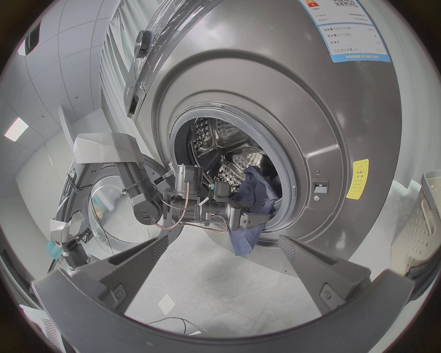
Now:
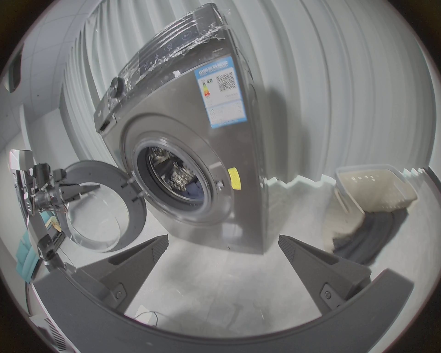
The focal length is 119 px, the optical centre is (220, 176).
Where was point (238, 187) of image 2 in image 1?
[357, 196]
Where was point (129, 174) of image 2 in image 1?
[166, 167]
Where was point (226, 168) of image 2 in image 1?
[351, 160]
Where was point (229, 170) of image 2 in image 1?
[356, 164]
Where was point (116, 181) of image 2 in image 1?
[147, 174]
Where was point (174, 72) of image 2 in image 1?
out of view
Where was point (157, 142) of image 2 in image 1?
[205, 110]
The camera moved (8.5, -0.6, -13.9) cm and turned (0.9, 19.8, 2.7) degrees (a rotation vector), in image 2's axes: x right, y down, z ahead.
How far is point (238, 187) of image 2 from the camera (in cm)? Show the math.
Same point in image 1: (357, 196)
Lens distortion: too large to triangulate
Depth by eye ≈ 28.6 cm
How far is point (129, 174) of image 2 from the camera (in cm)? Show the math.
Same point in image 1: (166, 167)
Lens distortion: too large to triangulate
Depth by eye ≈ 44.2 cm
